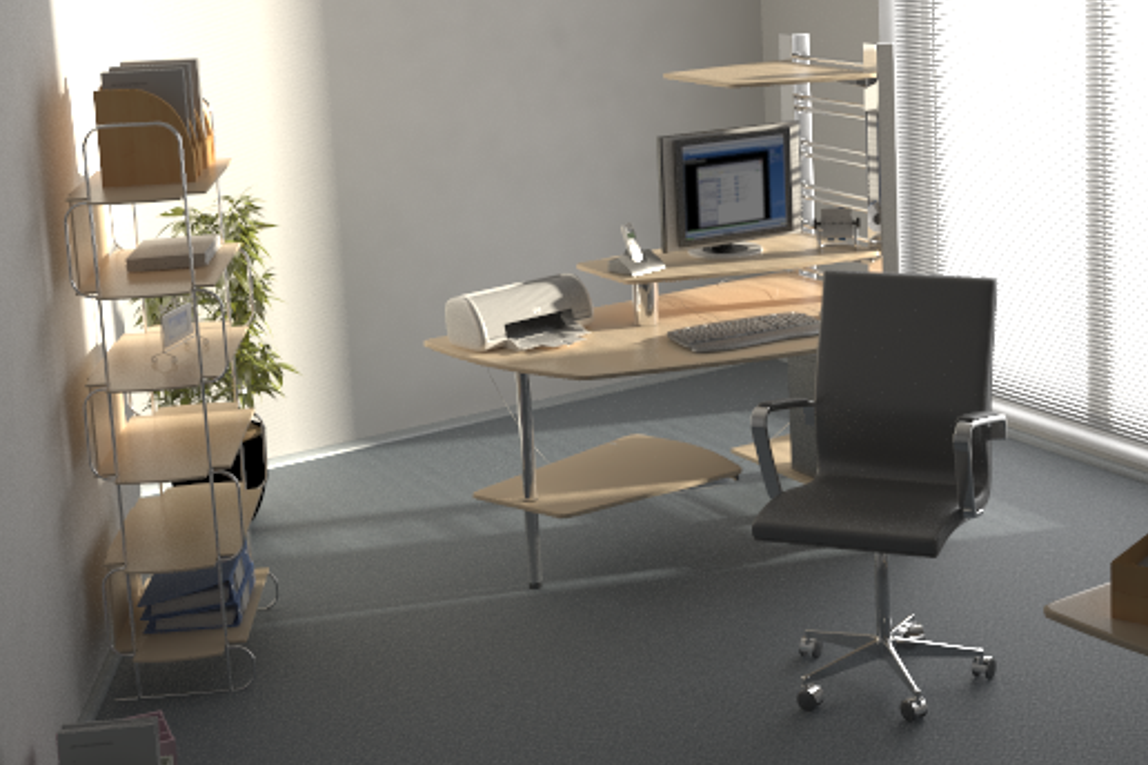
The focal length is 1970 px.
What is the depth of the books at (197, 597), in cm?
559.6
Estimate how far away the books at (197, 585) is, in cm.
558.5
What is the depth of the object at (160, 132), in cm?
541.4
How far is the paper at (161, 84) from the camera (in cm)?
543.0
